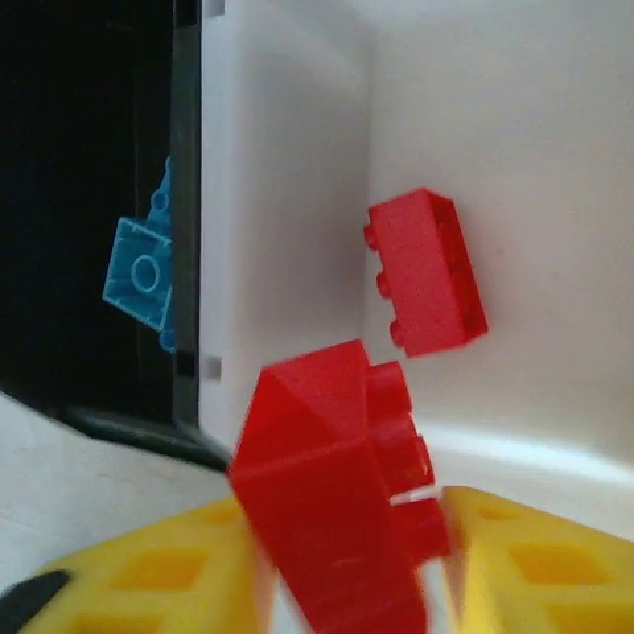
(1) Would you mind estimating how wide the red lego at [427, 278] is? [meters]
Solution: approximately 0.031 m
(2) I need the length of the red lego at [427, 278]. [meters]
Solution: approximately 0.048 m
